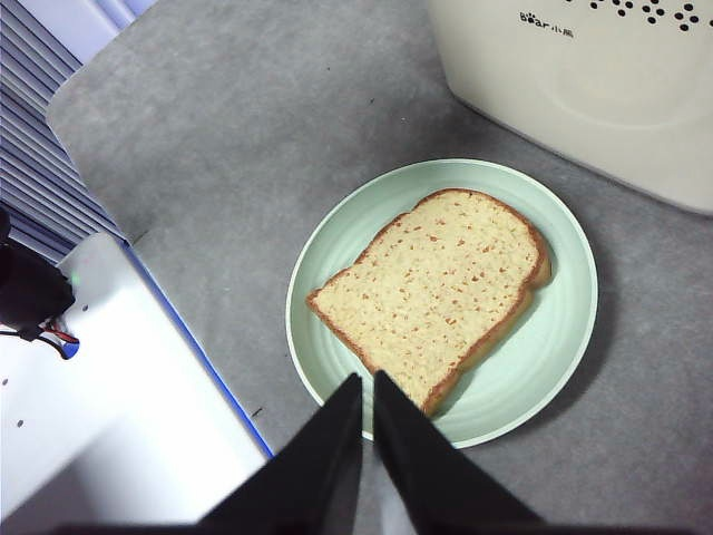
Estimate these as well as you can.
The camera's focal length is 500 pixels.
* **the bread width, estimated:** 137 millimetres
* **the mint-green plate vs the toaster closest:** The toaster
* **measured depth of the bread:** 321 millimetres
